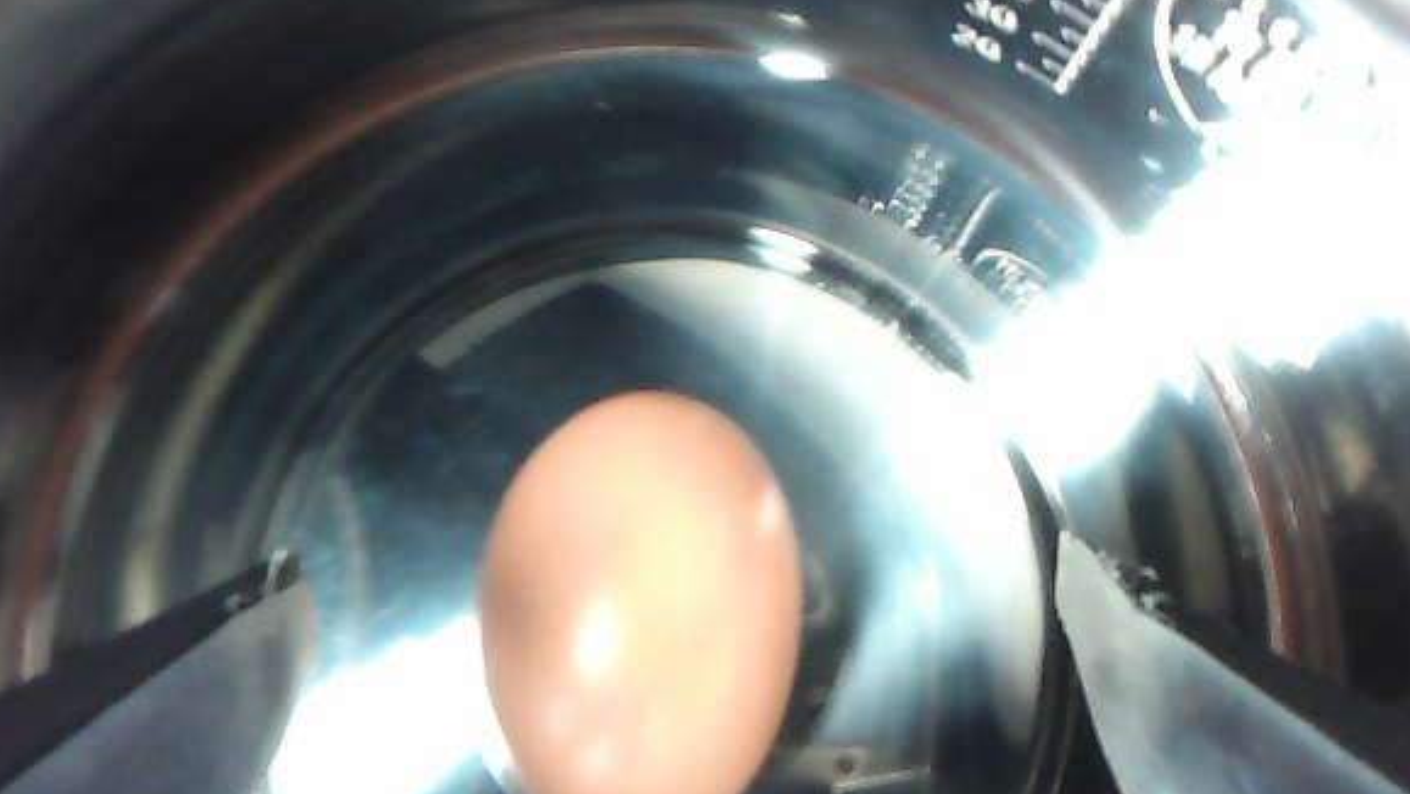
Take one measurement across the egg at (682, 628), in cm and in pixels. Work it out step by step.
Physical size ≈ 3.9 cm
Edge pixels: (480, 628), (799, 628)
Size in pixels = 799 − 480 = 319 px
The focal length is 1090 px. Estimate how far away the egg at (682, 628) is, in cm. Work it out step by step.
Distance from the camera = focal length × physical size ÷ size in pixels = 1090 × 3.9 ÷ 319 = 13.3 cm
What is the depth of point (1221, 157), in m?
0.132
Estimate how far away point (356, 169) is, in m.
0.167
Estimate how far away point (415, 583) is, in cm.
18.6
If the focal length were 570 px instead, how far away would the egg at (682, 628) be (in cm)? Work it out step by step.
Distance from the camera = focal length × physical size ÷ size in pixels = 570 × 3.9 ÷ 319 = 7.0 cm
